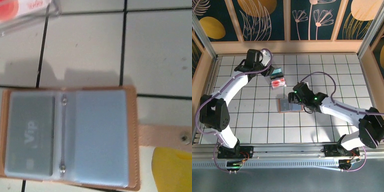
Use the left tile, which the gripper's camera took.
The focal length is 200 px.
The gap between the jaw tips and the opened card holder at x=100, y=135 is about 0.115 meters.
